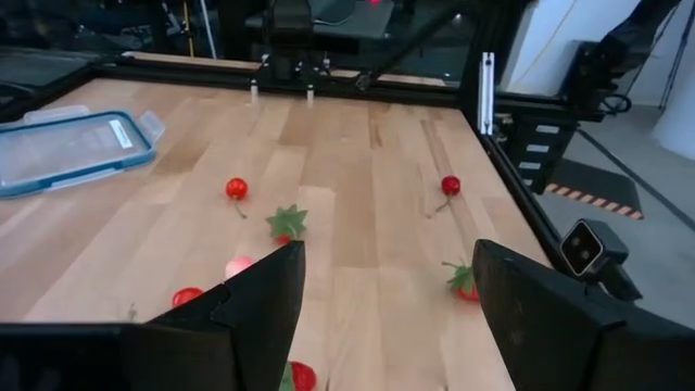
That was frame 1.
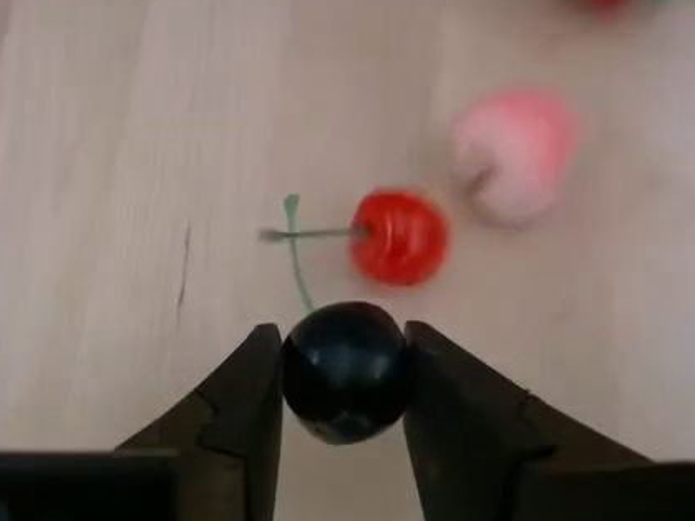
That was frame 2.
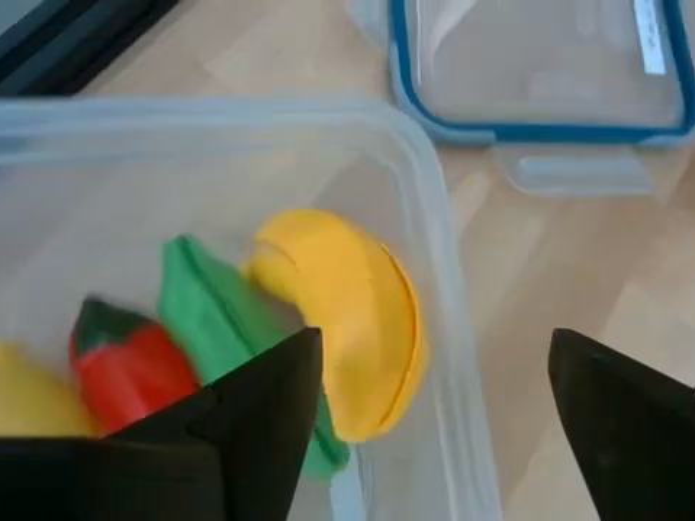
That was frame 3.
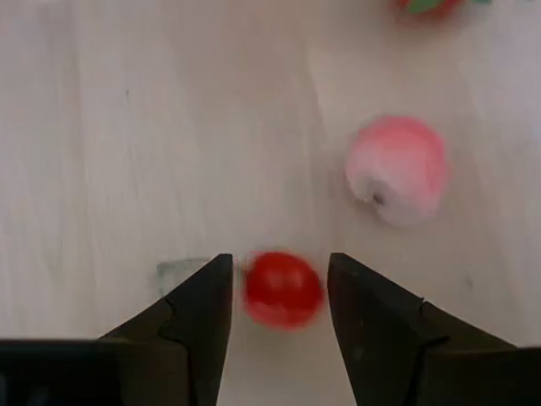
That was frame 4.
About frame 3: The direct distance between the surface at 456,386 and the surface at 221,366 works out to 0.097 m.
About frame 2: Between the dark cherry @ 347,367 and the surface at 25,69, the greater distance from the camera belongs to the surface at 25,69.
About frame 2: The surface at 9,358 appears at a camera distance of 0.140 m.
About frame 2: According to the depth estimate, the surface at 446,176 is 0.160 m from the camera.
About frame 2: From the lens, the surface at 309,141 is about 0.161 m away.
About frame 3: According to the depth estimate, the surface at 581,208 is 0.218 m from the camera.
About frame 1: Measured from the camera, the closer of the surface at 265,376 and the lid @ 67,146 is the surface at 265,376.
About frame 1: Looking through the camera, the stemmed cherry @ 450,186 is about 0.452 m away.
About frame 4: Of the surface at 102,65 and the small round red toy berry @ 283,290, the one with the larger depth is the surface at 102,65.
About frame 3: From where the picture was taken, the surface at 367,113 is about 0.209 m away.
